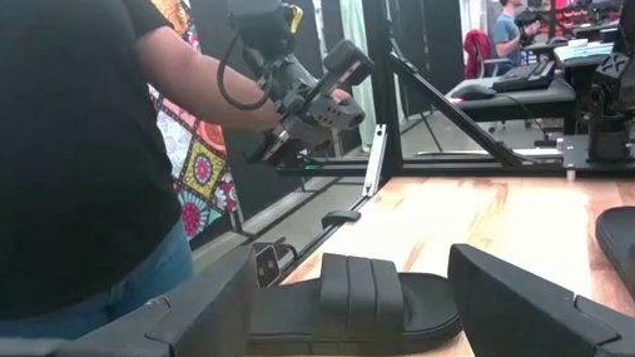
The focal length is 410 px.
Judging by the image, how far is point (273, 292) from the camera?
0.432m

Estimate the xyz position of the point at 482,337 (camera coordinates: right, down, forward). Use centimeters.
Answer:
(3.6, 3.5, 8.8)

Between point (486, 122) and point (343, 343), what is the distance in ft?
3.088

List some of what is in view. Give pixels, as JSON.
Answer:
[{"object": "hand controller", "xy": [303, 99]}]

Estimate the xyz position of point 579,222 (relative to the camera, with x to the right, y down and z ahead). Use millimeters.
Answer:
(337, 56, 519)

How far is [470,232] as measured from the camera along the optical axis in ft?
1.778

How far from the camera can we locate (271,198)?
3147 millimetres

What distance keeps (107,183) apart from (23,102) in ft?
0.394

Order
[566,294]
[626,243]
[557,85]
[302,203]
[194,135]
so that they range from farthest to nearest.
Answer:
[302,203]
[194,135]
[557,85]
[626,243]
[566,294]

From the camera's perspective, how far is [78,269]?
47.6 cm

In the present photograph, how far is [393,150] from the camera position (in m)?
0.805

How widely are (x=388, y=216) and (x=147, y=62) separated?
41.3 centimetres

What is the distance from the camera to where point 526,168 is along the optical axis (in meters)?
0.705

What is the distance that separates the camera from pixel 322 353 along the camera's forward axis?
36.5cm

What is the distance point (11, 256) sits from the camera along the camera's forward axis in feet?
1.409

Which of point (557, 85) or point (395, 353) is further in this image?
point (557, 85)

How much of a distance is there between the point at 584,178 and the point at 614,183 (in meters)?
0.042

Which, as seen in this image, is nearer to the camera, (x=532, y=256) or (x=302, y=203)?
(x=532, y=256)
